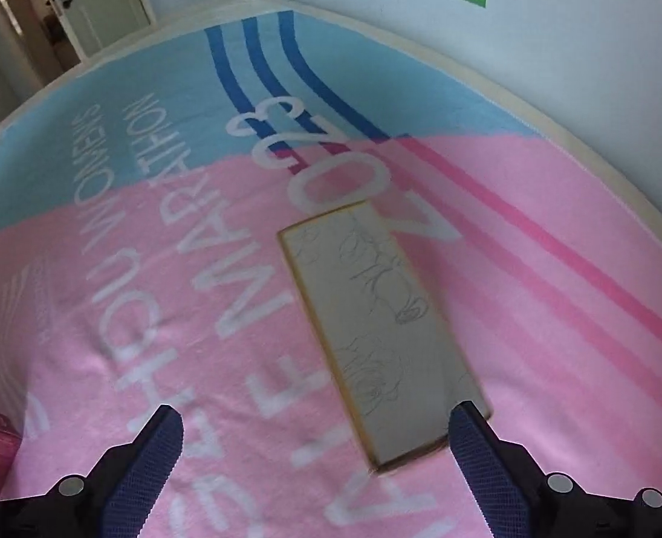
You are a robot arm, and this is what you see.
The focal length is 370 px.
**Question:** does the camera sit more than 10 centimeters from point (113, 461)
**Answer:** no

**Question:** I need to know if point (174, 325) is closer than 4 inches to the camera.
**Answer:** no

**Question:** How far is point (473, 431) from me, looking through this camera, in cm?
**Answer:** roughly 9.0 centimeters

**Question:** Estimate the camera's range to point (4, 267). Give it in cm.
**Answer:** roughly 25.2 centimeters

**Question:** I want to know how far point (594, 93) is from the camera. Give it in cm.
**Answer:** roughly 22.9 centimeters

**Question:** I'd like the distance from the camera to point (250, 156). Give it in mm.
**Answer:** roughly 270 millimeters

